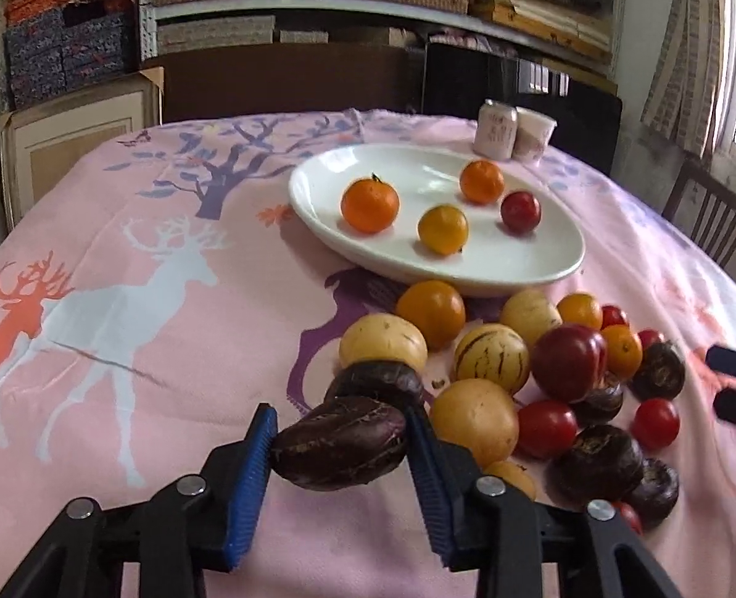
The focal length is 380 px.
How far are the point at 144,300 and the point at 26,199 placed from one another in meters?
1.289

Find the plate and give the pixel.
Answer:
[543,276]

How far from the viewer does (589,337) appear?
159 millimetres

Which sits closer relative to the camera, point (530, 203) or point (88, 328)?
point (88, 328)

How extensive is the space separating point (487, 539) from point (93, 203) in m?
0.425

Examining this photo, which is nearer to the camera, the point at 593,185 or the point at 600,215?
the point at 600,215

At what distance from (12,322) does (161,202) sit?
0.190 metres

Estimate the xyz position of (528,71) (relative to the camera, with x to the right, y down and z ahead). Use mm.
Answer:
(606, -844, 1137)

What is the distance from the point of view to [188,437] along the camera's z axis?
0.148 meters

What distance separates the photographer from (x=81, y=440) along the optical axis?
127mm

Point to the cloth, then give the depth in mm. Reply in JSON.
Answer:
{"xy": [111, 310], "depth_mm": 200}

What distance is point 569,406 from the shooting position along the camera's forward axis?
0.176 meters

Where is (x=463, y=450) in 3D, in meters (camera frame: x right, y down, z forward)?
(0.026, 0.040, 0.093)

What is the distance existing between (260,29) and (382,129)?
0.822 m

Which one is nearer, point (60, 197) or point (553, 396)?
point (553, 396)

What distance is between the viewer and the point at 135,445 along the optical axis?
136 millimetres

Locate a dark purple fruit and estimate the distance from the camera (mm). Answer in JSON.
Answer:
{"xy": [339, 444], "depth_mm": 104}

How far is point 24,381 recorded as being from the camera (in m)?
0.143

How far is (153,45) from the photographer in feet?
2.939

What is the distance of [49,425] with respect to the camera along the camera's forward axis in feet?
0.415
